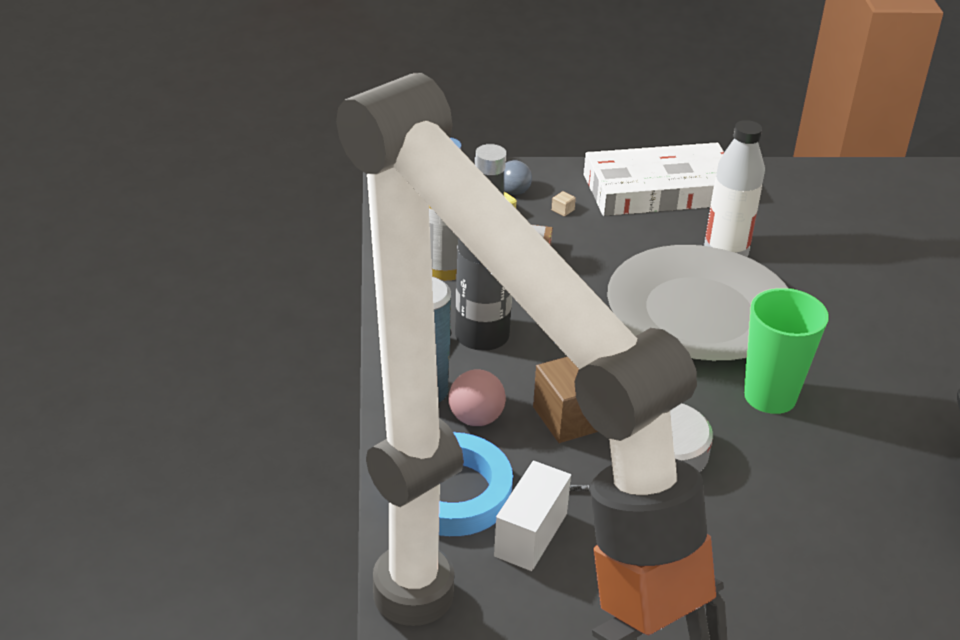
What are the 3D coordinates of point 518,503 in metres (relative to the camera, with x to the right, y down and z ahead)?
(0.035, 0.165, 1.249)

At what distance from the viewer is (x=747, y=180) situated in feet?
5.145

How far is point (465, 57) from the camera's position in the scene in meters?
3.512

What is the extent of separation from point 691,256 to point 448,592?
23.38 inches

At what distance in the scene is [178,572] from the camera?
216.1 centimetres

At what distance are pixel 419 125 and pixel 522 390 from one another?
56.5 centimetres

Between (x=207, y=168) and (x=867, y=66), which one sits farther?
(x=207, y=168)

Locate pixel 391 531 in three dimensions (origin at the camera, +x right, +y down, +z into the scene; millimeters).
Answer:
(-74, 177, 1163)

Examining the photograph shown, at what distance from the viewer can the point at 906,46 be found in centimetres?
243.6

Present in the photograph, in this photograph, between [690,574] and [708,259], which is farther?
[708,259]

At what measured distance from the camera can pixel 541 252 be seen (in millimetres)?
904

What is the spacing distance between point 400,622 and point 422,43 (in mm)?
2559

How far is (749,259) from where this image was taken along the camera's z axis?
1.615 meters

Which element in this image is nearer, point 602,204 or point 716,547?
point 716,547

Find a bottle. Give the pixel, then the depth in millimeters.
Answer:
[737,191], 1578 millimeters

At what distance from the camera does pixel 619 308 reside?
60.51 inches

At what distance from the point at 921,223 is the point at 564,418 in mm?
622

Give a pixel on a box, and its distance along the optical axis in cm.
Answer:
(653, 178), 171.5 cm

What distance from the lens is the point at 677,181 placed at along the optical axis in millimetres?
1712
